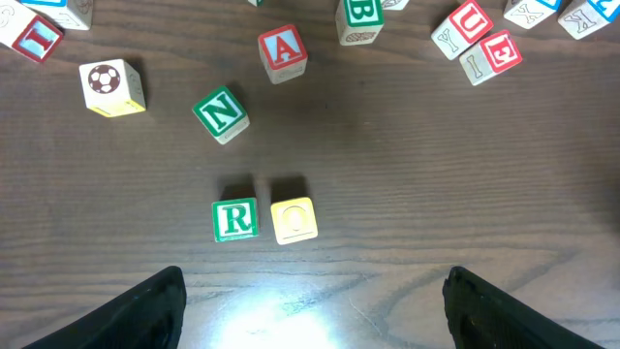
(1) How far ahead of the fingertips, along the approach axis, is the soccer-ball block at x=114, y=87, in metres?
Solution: ~0.153 m
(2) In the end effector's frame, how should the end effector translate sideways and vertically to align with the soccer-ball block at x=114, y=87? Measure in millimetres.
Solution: left: 139 mm, up: 31 mm
